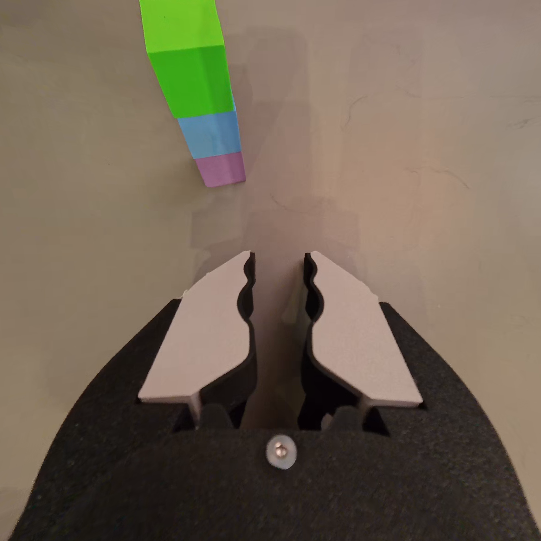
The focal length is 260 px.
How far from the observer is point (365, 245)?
0.493ft

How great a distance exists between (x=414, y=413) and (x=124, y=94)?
0.228 metres

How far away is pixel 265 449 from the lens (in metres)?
0.049

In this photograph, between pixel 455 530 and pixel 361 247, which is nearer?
pixel 455 530

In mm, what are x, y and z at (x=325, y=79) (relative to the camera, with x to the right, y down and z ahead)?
(38, -131, 176)

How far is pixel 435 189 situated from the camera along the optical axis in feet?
0.518

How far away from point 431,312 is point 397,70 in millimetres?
167

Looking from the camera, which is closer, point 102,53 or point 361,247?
point 361,247

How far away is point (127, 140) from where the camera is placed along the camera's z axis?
166 millimetres

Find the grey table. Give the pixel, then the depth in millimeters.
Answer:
(403, 169), 161 millimeters

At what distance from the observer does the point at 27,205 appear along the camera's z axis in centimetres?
15.6

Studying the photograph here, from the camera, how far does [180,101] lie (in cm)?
10.3

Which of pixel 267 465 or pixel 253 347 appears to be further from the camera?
pixel 253 347

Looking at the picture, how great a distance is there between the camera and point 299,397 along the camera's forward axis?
0.132m

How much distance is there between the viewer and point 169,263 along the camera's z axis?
14.8 cm

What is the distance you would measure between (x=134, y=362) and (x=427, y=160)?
19.2 cm

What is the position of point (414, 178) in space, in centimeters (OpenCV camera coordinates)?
(9.2, -5.8, 16.0)

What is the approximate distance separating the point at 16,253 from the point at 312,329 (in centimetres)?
17.3
